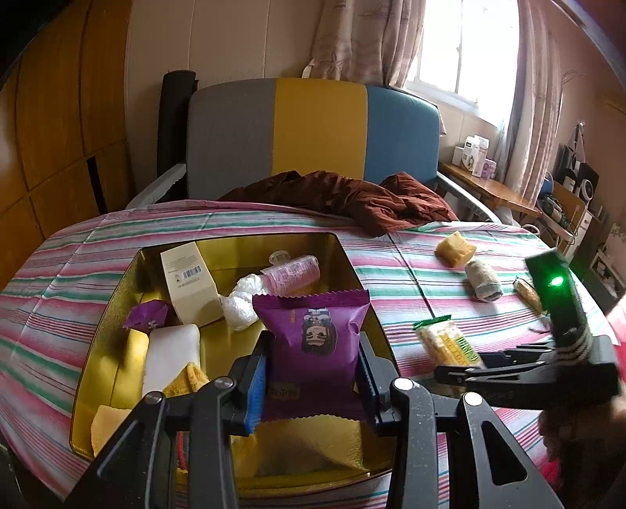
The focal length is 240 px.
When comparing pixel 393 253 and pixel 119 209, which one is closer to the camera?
pixel 393 253

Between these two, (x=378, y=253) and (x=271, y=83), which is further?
(x=271, y=83)

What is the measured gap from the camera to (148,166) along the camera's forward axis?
1.053 m

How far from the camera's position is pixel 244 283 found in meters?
0.258

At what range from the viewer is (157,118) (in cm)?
89.3

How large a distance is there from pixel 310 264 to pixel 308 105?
2.720 ft

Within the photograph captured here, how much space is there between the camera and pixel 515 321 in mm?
285

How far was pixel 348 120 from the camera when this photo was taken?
82.2 centimetres

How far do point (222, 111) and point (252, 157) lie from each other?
0.826ft

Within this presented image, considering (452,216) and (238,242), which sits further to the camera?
(452,216)

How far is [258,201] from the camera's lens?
22.89 inches

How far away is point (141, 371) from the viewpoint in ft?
0.636

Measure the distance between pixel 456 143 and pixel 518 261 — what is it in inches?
44.34

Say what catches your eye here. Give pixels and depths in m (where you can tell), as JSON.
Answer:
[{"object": "gold tray", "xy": [98, 345]}, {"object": "cream box", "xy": [187, 282], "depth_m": 0.230}, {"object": "purple snack pouch", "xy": [313, 333], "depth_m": 0.099}]

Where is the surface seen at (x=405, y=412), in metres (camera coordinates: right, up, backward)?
(0.030, -0.044, -0.064)

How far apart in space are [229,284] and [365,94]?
37.95 inches

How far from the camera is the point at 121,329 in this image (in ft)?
0.686

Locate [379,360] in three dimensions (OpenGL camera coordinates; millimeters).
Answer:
(28, -36, -93)
